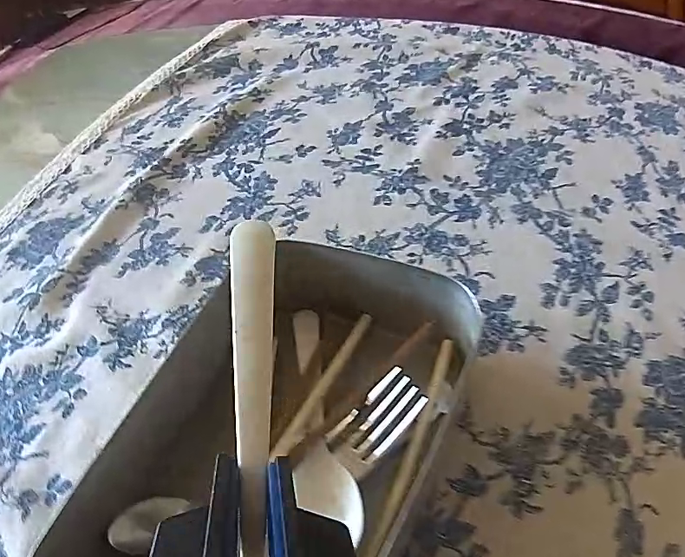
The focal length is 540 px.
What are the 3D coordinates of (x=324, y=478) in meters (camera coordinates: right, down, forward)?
(-0.006, 0.082, 0.210)

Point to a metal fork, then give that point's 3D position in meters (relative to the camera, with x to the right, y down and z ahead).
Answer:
(385, 408), at (0.019, 0.055, 0.225)

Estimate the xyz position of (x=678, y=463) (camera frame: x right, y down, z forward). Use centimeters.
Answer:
(17.1, 8.3, 21.5)

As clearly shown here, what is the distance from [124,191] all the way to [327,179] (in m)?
0.168

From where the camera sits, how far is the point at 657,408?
0.238 m

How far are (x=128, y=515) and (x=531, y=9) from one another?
1087mm

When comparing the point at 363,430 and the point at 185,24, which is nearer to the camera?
the point at 363,430

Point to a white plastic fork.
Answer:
(252, 330)

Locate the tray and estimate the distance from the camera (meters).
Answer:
(159,390), 0.222 meters

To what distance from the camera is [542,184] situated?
36.7cm

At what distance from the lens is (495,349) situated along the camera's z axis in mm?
275

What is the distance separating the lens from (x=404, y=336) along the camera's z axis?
0.915 ft

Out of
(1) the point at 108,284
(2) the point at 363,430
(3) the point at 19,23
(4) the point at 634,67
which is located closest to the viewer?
(2) the point at 363,430

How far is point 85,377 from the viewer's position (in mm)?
290

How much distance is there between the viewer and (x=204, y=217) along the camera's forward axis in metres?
0.384

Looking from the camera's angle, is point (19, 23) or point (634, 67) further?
point (19, 23)

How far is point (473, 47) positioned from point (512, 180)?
10.05 inches

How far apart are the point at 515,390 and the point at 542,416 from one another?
1.9 cm

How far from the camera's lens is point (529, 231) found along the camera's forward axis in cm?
33.3

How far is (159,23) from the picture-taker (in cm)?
116.4
